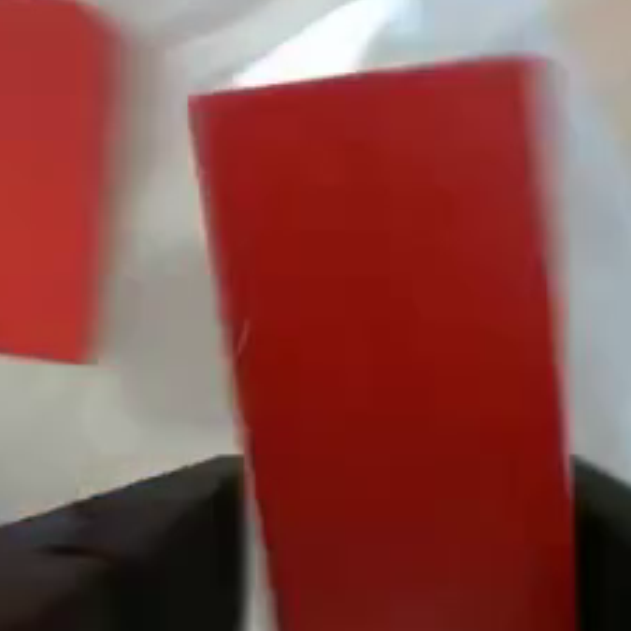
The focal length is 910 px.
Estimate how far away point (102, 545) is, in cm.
7.0
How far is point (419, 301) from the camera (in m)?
0.084
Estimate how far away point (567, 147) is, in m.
0.163
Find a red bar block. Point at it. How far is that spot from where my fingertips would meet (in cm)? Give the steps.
Where the fingertips would meet: at (393, 498), depth ≈ 11.0 cm
Red bar block: at (380, 332), depth ≈ 8.4 cm
Ahead = object depth − fingertip depth = 8.4 − 11.0 = -2.6 cm
Right of the fingertips ≈ -0.4 cm
Down from the fingertips ≈ -2.0 cm
Straight-line distance = √(ahead² + right² + down²) = √((-2.6)² + (-0.4)² + (-2.0)²) = 3.3 cm
